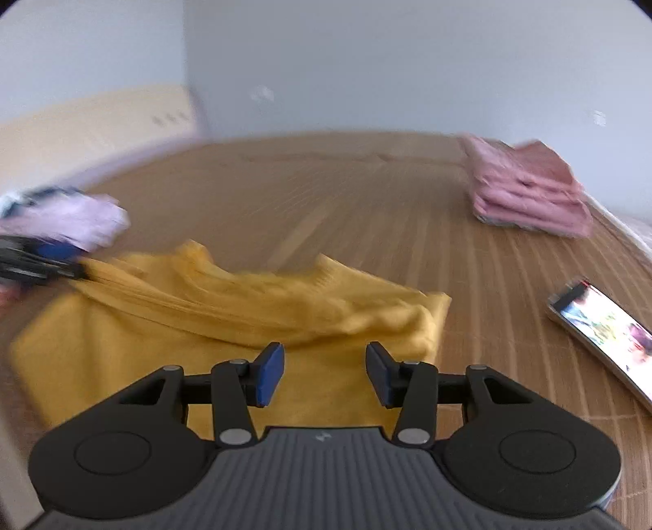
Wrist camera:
depth of the spot at (x=309, y=72) ... 58 in
range offset the spot at (x=429, y=220) behind the spot at (x=307, y=275) ... 4 in
the spot at (x=239, y=107) compared to the spot at (x=107, y=100), nearer ... The spot at (x=107, y=100)
